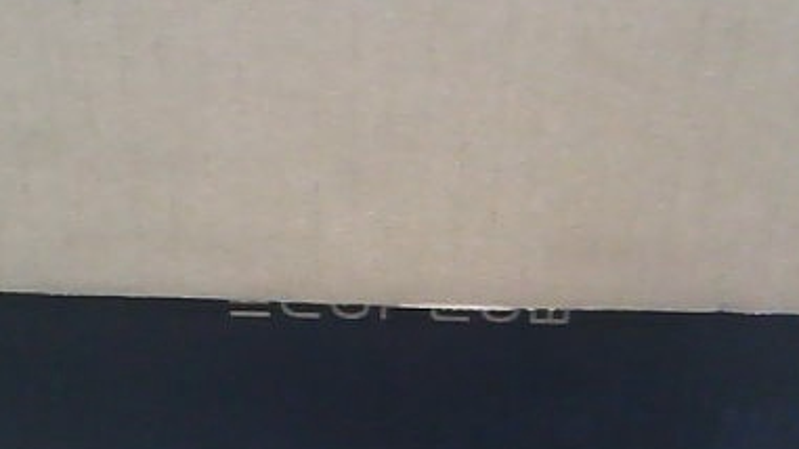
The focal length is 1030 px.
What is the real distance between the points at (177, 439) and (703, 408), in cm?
13.8
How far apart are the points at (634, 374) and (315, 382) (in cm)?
8.1
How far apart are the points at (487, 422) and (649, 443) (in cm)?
4.3
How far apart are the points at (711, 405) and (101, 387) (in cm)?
15.7
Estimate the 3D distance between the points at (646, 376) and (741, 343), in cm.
2.5
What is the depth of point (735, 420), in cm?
27.1
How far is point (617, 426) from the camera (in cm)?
27.1
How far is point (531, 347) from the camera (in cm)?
25.8
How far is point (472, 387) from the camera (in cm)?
26.4
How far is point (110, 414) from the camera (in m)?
0.266
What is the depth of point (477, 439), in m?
0.273
